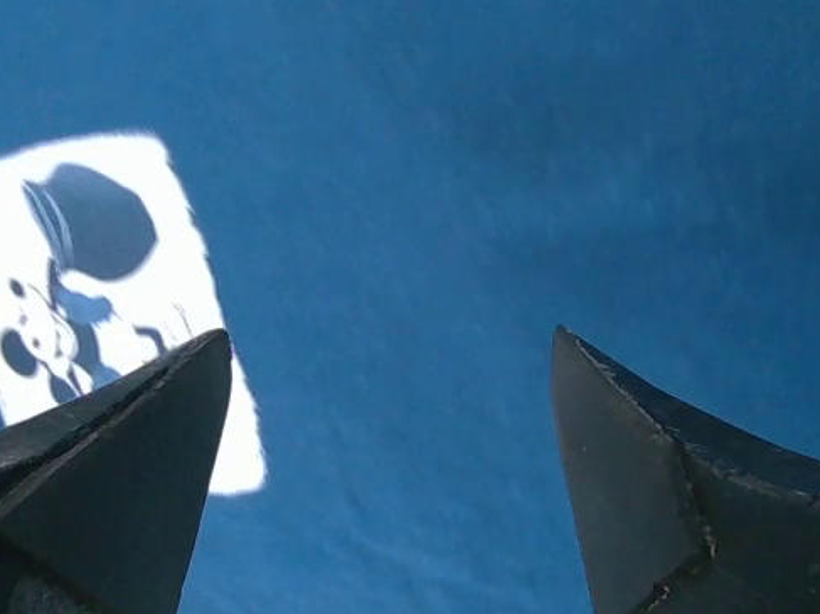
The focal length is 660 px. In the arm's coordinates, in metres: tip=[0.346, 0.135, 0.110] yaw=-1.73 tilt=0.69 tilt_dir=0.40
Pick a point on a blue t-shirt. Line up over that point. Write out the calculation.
Blue t-shirt: at (532, 116)
Where the gripper would land: (506, 243)
Offset right in the picture: about 0.007 m
Offset up in the picture: about 0.044 m
Picture right, in the arm's axes = (cos(yaw), sin(yaw)) = (cos(-1.73), sin(-1.73)) = (-0.159, -0.987)
Picture up, in the arm's axes = (-sin(yaw), cos(yaw)) = (0.987, -0.159)
Move = offset right * picture right + offset up * picture up = 0.007 * (-0.159, -0.987) + 0.044 * (0.987, -0.159) = (0.042, -0.014) m
Target = tip + move = (0.346, 0.135) + (0.042, -0.014) = (0.388, 0.121) m
Length of the move = sqrt(0.042^2 + (-0.014)^2) = 0.044 m
Already lined up (within 0.02 m)? 0.044 >= 0.02, so no
